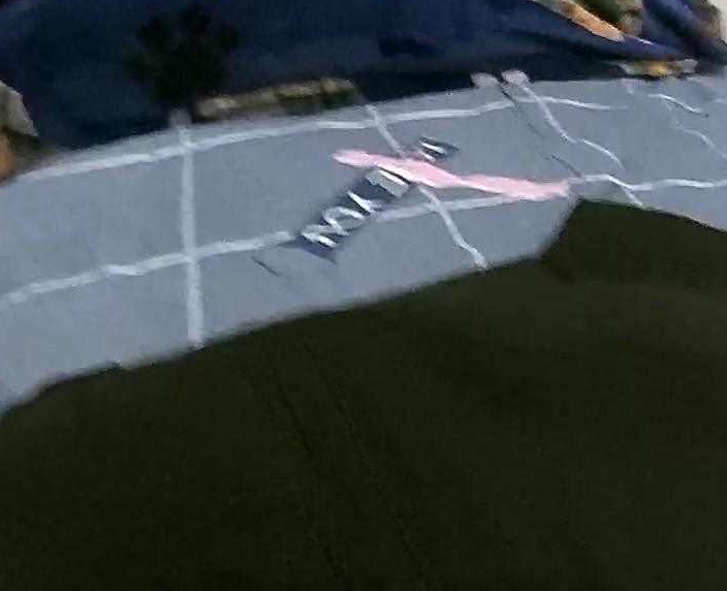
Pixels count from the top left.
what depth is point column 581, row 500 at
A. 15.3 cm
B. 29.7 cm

A.

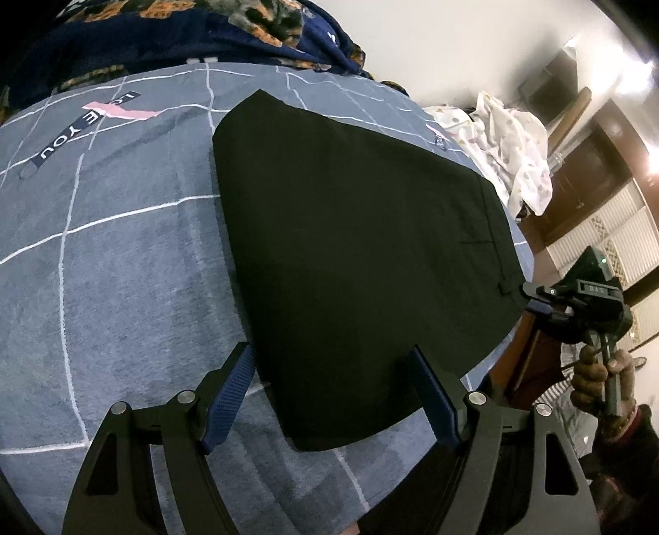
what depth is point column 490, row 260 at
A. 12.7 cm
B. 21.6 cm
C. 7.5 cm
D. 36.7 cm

B.

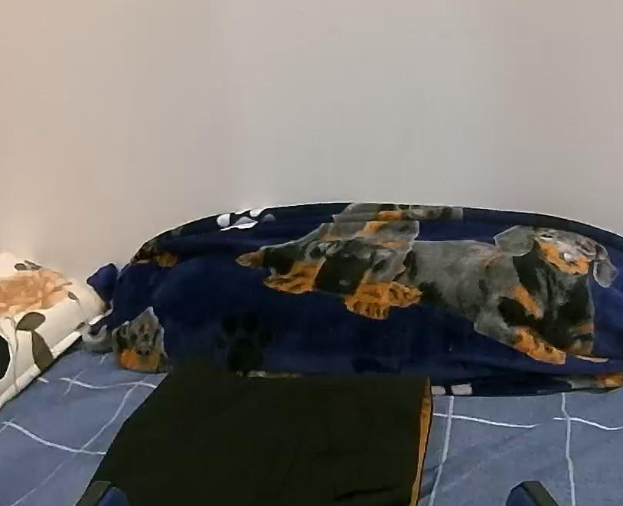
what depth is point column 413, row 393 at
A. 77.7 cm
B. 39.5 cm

B.

